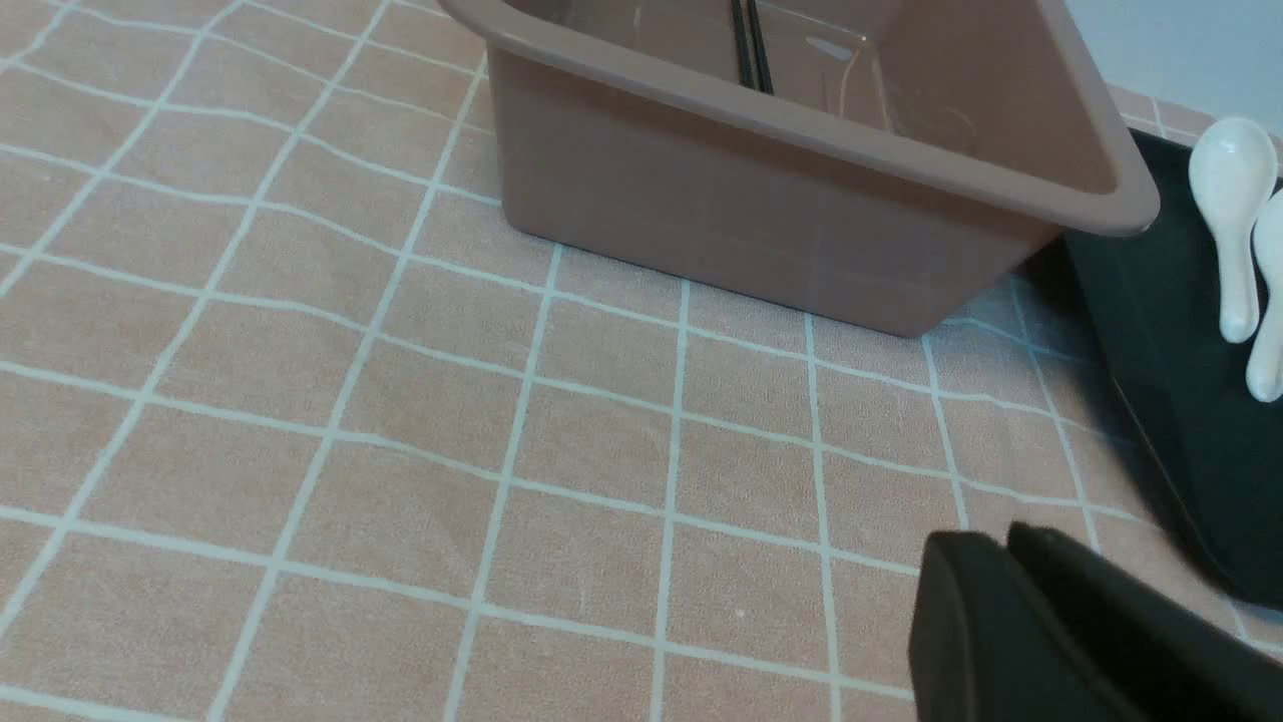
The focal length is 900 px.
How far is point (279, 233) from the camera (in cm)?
28.2
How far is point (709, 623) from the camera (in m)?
0.236
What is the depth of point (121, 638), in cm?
19.3
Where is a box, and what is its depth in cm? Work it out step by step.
Location: (752, 201)
Edge pixels: (499, 168), (1147, 168)
Span in the image = 1147 - 499 = 648 px
Real span ≈ 20.3 cm
Distance from the camera = focal length · real span / span in the image = 900 · 20.3 / 648 = 28.2 cm
